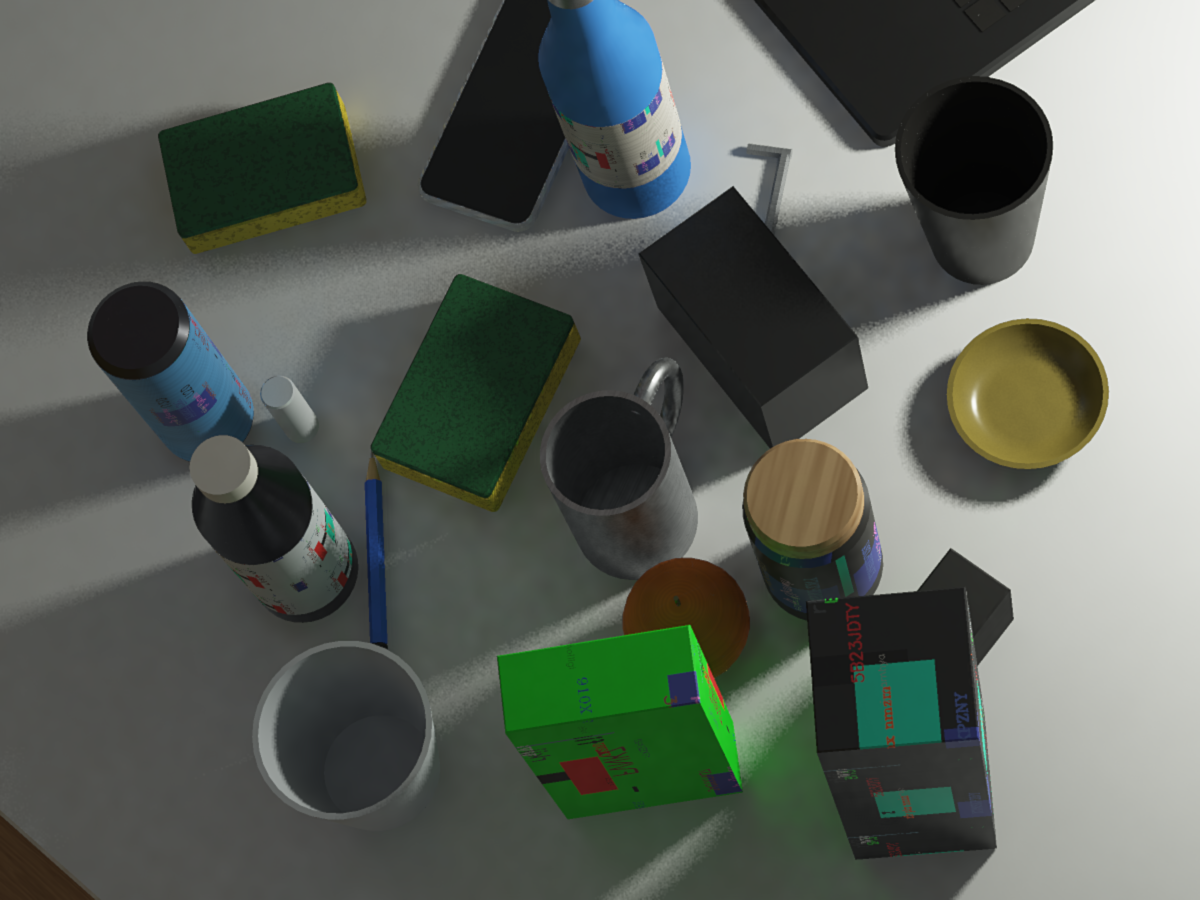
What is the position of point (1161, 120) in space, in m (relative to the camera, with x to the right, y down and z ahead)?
(0.298, -0.175, 1.655)

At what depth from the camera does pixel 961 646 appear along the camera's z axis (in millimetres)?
1350

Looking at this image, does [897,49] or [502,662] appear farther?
[897,49]

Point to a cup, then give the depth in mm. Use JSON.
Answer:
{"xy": [348, 737], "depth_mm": 1605}

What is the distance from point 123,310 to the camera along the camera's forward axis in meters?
1.562

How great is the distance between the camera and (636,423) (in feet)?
5.144

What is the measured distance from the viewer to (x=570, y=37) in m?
1.518

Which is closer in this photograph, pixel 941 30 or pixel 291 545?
pixel 291 545

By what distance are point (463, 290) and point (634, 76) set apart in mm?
170

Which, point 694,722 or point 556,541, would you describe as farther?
point 556,541

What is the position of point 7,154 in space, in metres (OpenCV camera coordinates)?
(-0.334, -0.167, 1.756)

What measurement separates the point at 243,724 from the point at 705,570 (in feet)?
0.854

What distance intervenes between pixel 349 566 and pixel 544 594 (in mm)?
103

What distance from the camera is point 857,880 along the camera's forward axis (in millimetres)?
1543

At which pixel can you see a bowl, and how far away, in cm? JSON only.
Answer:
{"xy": [1028, 393], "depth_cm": 161.1}

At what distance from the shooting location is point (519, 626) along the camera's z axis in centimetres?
161.5

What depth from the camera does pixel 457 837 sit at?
158.2cm

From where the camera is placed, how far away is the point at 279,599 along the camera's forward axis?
1.595m

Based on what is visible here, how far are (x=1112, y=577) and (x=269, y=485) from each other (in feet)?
1.401
